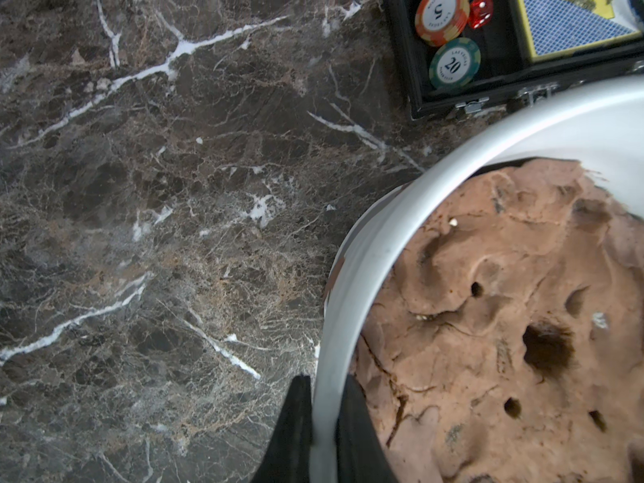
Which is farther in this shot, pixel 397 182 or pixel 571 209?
pixel 397 182

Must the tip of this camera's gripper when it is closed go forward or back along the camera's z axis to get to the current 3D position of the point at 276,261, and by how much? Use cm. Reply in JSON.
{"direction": "forward", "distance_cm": 15.2}

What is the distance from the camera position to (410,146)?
0.804 feet

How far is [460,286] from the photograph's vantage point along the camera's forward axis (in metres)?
0.109

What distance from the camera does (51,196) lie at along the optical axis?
0.844 ft

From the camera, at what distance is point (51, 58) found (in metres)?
0.259

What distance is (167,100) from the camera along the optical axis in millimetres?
254

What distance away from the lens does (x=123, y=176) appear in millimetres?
255

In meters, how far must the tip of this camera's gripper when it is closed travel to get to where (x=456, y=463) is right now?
0.064

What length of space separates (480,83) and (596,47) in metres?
0.108

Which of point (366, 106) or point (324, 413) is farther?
point (366, 106)

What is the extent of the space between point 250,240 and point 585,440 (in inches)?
9.20

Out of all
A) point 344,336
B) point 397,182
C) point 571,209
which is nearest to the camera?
point 344,336

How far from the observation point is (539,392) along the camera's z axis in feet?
0.365

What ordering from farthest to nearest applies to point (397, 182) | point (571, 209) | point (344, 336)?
point (397, 182), point (571, 209), point (344, 336)

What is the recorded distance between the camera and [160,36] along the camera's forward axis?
25.5 centimetres

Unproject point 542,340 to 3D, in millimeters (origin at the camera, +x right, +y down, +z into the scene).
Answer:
(95, 40, 116)

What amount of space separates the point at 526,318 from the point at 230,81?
0.279 meters

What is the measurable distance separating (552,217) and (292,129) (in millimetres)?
205

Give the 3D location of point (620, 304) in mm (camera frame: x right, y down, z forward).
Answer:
(125, 24, 112)

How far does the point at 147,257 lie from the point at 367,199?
209mm

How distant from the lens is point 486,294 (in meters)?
0.112

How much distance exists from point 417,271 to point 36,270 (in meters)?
0.339

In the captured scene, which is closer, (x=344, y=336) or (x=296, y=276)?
(x=344, y=336)

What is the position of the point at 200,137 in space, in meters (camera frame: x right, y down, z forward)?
(-0.113, -0.091, 0.253)

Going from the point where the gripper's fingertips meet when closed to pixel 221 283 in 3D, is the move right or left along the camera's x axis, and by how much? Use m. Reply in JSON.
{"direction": "left", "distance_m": 0.093}

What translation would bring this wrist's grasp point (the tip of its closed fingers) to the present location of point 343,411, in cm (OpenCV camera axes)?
(0.5, -0.4, -2.0)
